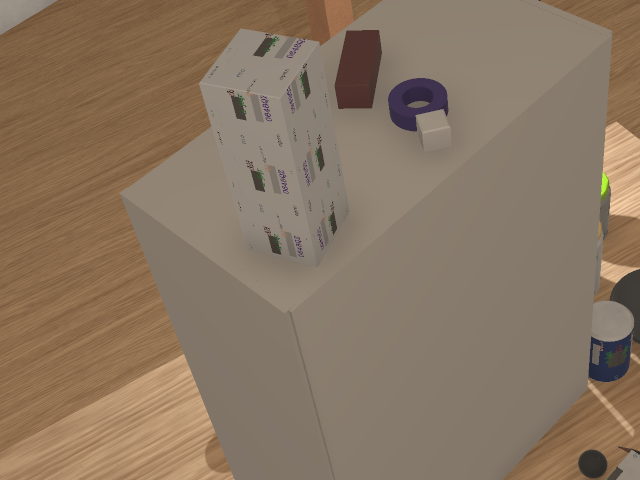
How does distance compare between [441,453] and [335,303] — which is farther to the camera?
[441,453]

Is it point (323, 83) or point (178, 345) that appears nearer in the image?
point (323, 83)

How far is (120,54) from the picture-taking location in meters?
3.67

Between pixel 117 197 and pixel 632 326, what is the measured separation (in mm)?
1985

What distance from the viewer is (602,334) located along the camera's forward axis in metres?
1.52

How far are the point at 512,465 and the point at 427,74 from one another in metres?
0.65

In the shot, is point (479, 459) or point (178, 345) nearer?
point (479, 459)

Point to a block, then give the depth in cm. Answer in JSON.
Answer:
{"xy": [433, 130], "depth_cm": 101.6}

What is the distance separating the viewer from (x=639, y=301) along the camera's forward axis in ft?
5.50

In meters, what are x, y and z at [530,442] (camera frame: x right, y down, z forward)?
(0.299, 0.288, 1.523)

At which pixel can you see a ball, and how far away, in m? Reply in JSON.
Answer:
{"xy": [592, 464], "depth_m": 1.468}

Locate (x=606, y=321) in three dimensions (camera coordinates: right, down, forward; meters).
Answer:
(0.411, 0.117, 1.535)

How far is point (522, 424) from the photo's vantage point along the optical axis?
1.47 m

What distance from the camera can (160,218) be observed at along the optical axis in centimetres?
102.7

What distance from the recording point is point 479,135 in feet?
3.42

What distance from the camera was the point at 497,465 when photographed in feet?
4.83

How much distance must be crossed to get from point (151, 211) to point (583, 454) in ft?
2.51

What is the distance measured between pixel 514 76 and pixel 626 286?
68.5cm

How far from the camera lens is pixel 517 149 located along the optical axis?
3.553ft
